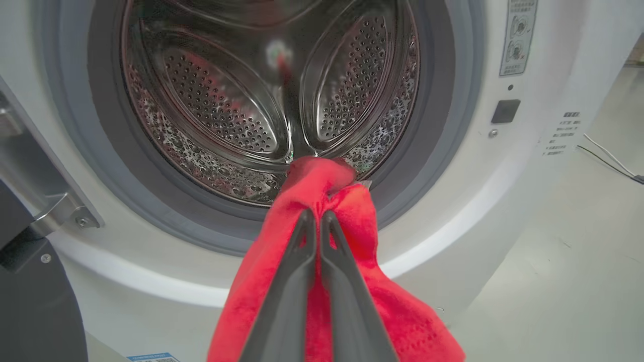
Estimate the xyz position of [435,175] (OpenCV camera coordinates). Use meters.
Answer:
(0.118, -0.018, 0.255)

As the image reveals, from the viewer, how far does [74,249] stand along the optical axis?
217 millimetres

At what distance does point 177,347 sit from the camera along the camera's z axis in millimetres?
363

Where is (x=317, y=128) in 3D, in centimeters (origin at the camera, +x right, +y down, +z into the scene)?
(-1.1, -15.2, 58.4)

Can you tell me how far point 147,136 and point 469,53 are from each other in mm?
301

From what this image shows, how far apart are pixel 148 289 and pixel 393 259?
0.928 ft

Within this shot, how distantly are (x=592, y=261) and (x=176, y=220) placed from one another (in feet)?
3.190

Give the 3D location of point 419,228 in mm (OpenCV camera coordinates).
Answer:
(115, 43, 289)

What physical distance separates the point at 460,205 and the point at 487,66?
14.1cm

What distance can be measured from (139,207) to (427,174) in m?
0.278

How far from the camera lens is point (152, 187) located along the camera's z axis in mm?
219

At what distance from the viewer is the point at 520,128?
22.0 cm

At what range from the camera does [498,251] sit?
341mm

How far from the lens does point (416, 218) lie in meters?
0.287

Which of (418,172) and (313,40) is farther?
(313,40)

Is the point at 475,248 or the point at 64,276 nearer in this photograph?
the point at 64,276

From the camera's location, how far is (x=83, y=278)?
0.755ft

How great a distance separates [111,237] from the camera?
229 millimetres

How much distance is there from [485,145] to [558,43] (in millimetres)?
94

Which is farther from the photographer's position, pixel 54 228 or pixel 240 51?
pixel 240 51

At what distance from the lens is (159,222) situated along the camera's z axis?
23.0 centimetres

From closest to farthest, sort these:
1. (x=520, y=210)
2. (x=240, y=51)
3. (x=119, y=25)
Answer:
1. (x=119, y=25)
2. (x=520, y=210)
3. (x=240, y=51)

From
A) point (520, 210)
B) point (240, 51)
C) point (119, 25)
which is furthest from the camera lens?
point (240, 51)
